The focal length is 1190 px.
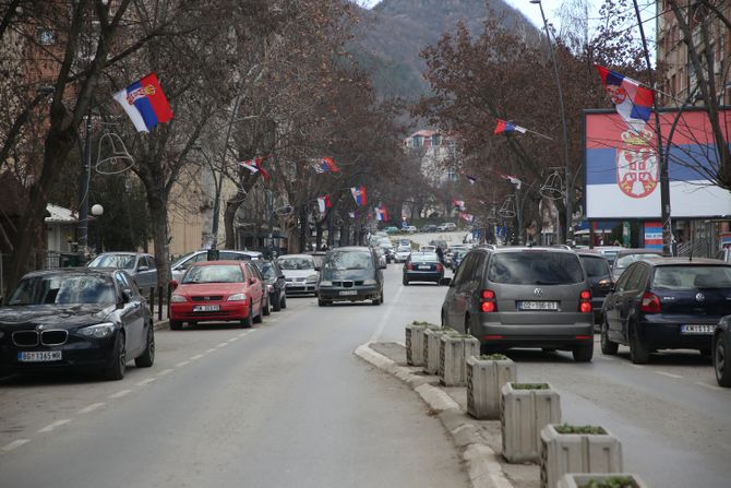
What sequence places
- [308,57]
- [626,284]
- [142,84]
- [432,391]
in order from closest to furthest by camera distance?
[432,391] → [626,284] → [142,84] → [308,57]

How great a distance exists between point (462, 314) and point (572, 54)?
38406 millimetres

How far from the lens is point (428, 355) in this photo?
15.4m

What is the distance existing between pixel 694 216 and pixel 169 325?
71.0ft

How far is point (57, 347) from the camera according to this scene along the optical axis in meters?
15.3

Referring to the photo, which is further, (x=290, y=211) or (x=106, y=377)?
(x=290, y=211)

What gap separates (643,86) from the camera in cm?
2914

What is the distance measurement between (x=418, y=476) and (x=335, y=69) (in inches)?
2020

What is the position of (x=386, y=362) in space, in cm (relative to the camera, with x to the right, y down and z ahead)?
(32, 177, 1772)

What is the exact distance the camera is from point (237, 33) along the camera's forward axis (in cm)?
2319

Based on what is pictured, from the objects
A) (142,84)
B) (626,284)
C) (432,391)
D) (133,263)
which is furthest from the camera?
(133,263)

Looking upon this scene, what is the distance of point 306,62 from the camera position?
49.0 m

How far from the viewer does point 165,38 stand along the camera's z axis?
934 inches

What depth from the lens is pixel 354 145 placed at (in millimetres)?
68188

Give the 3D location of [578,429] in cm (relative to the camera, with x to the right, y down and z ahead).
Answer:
(125, 109, 699)

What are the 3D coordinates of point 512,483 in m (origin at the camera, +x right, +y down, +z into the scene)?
(0.99, 1.61, 8.02)

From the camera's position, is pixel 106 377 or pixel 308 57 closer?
pixel 106 377

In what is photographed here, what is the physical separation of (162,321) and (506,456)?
76.2ft

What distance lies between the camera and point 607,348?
822 inches

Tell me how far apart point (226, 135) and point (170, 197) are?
22.5 m

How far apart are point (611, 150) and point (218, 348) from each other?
80.1ft

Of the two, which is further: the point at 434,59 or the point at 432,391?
the point at 434,59

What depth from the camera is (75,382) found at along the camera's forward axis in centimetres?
1606
